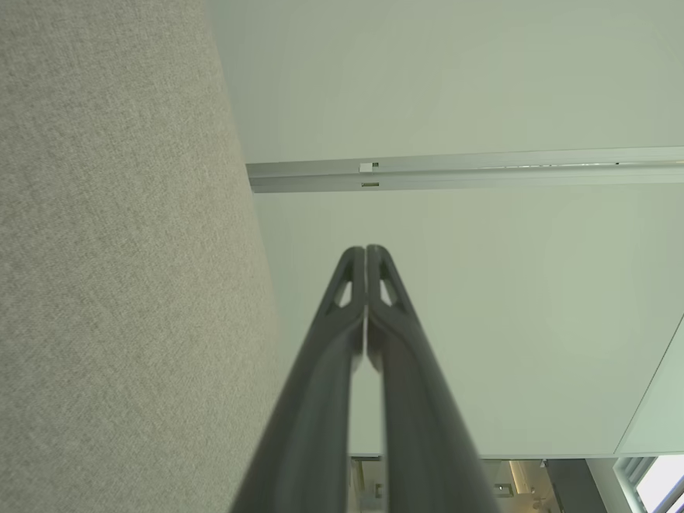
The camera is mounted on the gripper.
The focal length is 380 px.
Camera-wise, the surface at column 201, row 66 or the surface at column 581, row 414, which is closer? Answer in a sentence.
The closer one is the surface at column 201, row 66.
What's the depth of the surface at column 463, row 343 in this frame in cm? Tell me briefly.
Around 99.0 cm.
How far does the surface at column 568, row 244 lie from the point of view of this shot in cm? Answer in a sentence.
I'd say 80.2 cm.
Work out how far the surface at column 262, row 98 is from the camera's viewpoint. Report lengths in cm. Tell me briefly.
About 67.1 cm from the camera.
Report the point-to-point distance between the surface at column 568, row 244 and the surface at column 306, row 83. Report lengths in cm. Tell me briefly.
Approximately 64.1 cm.
